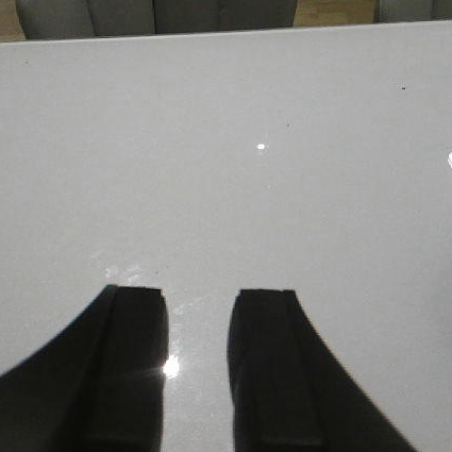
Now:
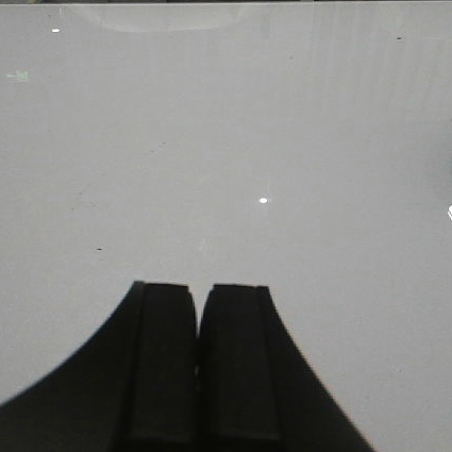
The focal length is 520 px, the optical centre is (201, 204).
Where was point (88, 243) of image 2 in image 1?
hidden
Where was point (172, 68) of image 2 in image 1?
[162, 145]
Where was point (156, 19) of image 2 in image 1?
[143, 63]
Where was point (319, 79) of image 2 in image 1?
[319, 158]
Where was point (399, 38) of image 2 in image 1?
[404, 88]
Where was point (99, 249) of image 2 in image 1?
hidden
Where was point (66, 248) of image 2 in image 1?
hidden
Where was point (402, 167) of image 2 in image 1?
[411, 304]
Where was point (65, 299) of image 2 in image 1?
out of view
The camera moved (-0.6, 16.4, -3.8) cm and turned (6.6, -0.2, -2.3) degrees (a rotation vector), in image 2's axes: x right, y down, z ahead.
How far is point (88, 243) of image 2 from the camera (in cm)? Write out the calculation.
Match in image 1: hidden, so can't triangulate
Depth by eye ~ 36.3 cm
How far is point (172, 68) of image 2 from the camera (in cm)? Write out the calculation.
Match in image 1: (162, 145)
Lens distortion: small
Without the rotation = (162, 145) rotated by (-6.6, 0.2, 2.3) degrees = (165, 204)
Disparity in y = 204 - 68 = 136 px
Pixels from centre = 204 - 204 = 0 px
Depth = (focal length * move down - pixels from centre * move ahead) / disparity = (520 * 16.4 - 0 * (-3.8)) / 136 = (8528 - 0) / 136 = 8528 / 136 = 62.7 cm
